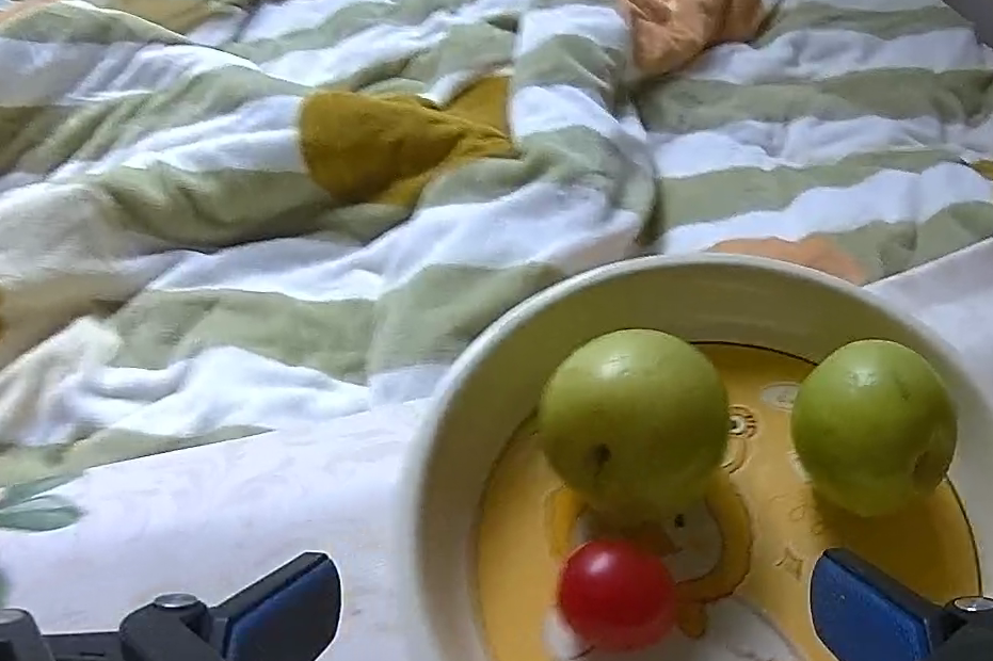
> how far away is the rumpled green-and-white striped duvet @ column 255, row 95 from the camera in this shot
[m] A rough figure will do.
Looks like 0.58 metres.
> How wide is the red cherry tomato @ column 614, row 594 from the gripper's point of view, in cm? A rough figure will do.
About 3 centimetres, judging by the image.
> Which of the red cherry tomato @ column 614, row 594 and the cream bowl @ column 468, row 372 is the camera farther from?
The cream bowl is further away.
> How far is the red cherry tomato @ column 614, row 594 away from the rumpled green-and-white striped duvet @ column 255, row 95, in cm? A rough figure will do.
About 54 centimetres apart.
